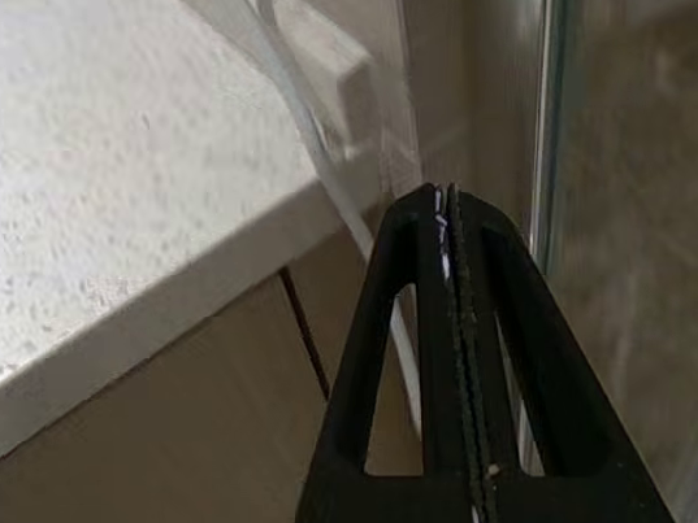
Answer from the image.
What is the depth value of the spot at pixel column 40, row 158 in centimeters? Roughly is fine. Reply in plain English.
The spot at pixel column 40, row 158 sits about 38cm away.
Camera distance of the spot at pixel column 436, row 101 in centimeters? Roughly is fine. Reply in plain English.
That's 34cm.
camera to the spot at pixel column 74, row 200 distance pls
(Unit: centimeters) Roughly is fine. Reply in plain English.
It's about 36cm away.
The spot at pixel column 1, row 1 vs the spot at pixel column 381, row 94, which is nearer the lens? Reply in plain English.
Going with the spot at pixel column 381, row 94.
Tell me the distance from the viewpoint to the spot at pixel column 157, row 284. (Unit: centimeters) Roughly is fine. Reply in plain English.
Somewhere near 33cm.
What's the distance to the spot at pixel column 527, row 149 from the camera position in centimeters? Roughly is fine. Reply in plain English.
I'd estimate 35cm.
